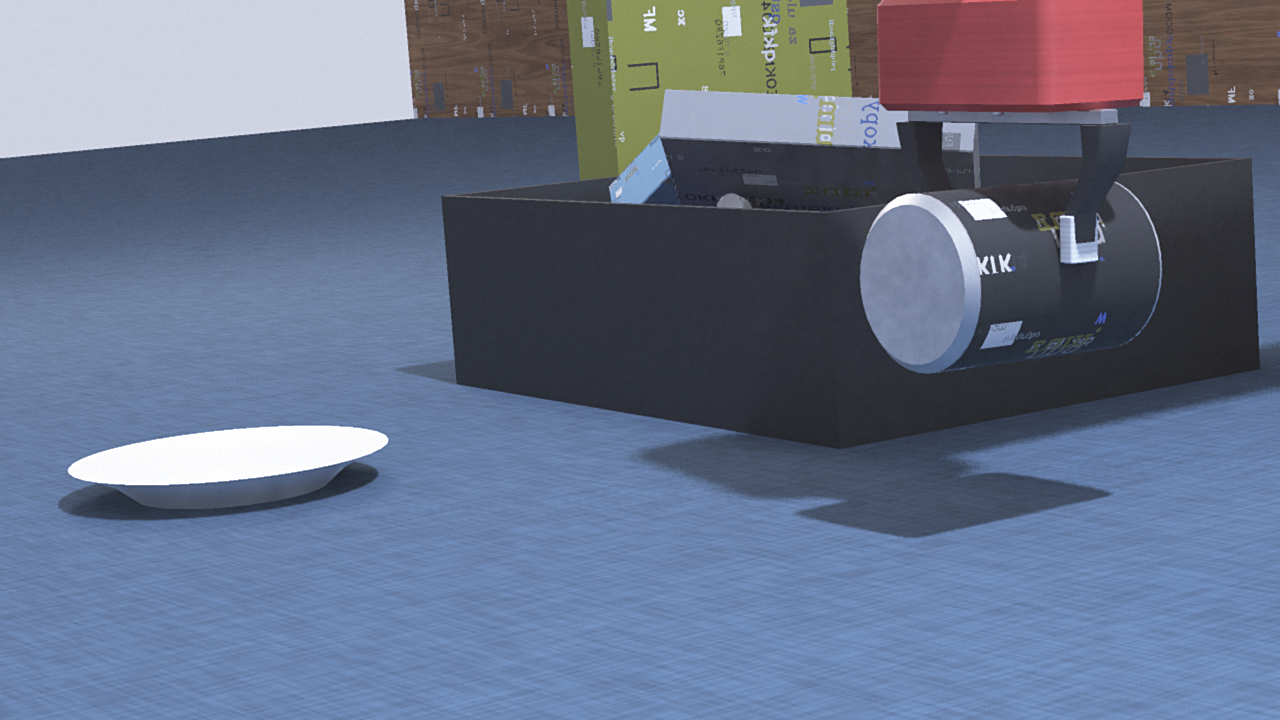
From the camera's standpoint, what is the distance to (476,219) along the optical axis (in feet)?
5.21

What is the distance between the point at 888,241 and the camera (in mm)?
1064

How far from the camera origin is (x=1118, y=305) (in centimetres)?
107.4

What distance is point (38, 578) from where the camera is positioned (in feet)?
3.70

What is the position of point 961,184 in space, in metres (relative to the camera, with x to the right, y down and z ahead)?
(0.185, -0.101, 1.483)

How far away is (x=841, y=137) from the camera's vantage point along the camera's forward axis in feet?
4.77

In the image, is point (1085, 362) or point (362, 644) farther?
point (1085, 362)

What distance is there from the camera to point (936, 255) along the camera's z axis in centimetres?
104.0

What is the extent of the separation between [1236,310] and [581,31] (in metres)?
0.54

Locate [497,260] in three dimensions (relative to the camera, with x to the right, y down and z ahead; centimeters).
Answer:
(-8.7, -6.1, 157.2)

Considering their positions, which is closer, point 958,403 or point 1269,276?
point 958,403

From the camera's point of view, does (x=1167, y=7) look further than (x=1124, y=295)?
Yes

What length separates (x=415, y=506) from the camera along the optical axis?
1.23 metres

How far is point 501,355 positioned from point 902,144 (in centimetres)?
51.0

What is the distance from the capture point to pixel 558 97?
19.333 feet

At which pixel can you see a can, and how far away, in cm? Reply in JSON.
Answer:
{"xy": [1004, 276], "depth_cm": 103.4}

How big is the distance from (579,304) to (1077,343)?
47.2cm

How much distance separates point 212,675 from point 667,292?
536 millimetres
